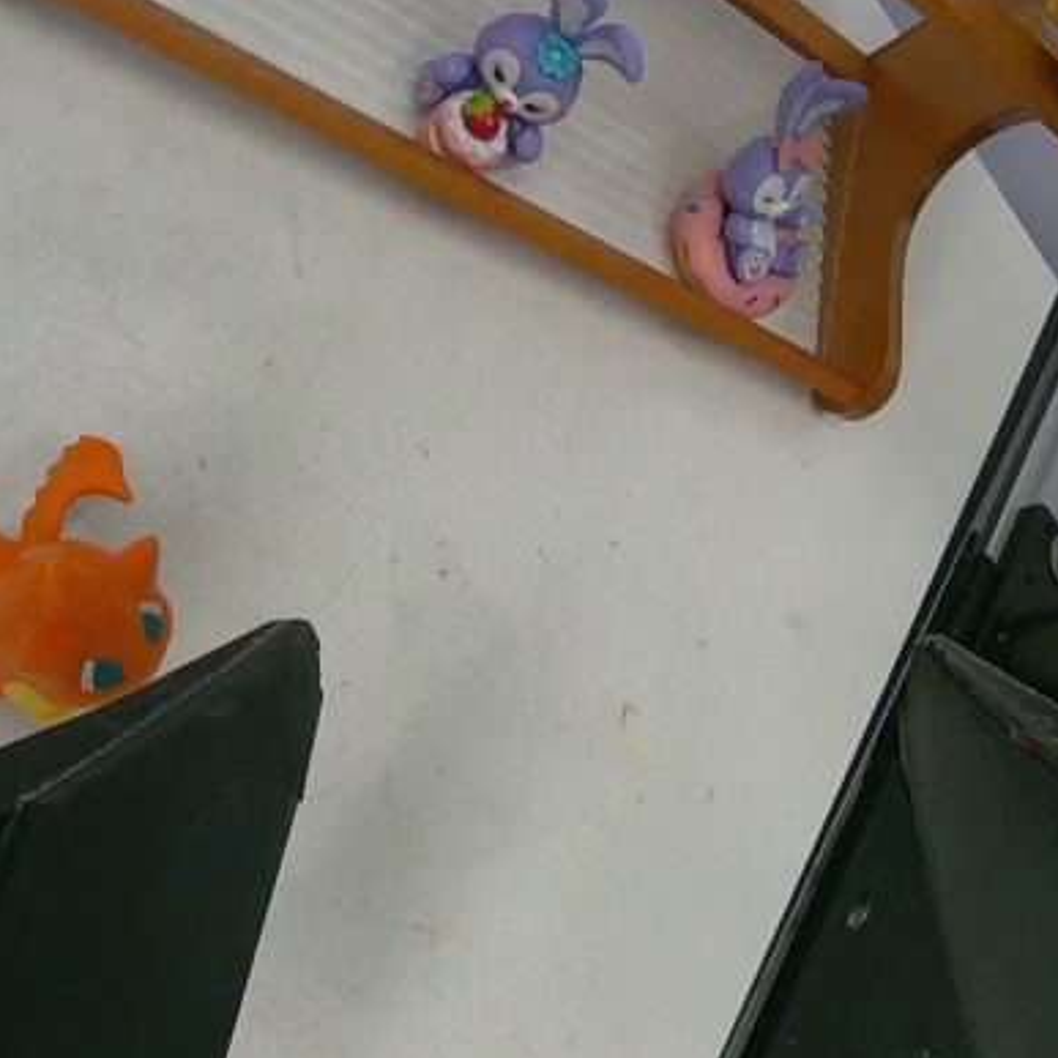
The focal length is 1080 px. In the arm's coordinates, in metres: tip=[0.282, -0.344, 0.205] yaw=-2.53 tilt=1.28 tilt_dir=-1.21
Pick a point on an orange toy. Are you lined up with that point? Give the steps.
Orange toy: pixel (36, 616)
Going straight down, the gripper lands at: (191, 755)
Offset right in the image ≈ -0.052 m
Offset up in the image ≈ 0.020 m
Image right, in the arm's axes = (cos(yaw), sin(yaw)) = (cos(-2.53), sin(-2.53)) = (-0.819, -0.574)
Image up, in the arm's axes = (-sin(yaw), cos(yaw)) = (0.574, -0.819)
Move = offset right × image right + offset up × image up = -0.052 × (-0.819, -0.574) + 0.020 × (0.574, -0.819) = (0.054, 0.013) m
Target = tip + move = (0.282, -0.344) + (0.054, 0.013) = (0.336, -0.331) m
Length of the move = √(0.054² + 0.013²) = 0.056 m
Lined up (within 0.02 m)? 0.056 ≥ 0.02, so no
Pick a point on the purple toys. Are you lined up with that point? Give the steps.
Purple toys: pixel (523, 86)
Going straight down, the gripper lands at: (191, 755)
Offset right in the image ≈ 0.059 m
Offset up in the image ≈ 0.213 m
Image right, in the arm's axes = (cos(yaw), sin(yaw)) = (cos(-2.53), sin(-2.53)) = (-0.819, -0.574)
Image up, in the arm's axes = (-sin(yaw), cos(yaw)) = (0.574, -0.819)
Move = offset right × image right + offset up × image up = 0.059 × (-0.819, -0.574) + 0.213 × (0.574, -0.819) = (0.074, -0.208) m
Target = tip + move = (0.282, -0.344) + (0.074, -0.208) = (0.356, -0.552) m
Length of the move = √(0.074² + (-0.208)²) = 0.221 m
Lined up (within 0.02 m)? 0.221 ≥ 0.02, so no
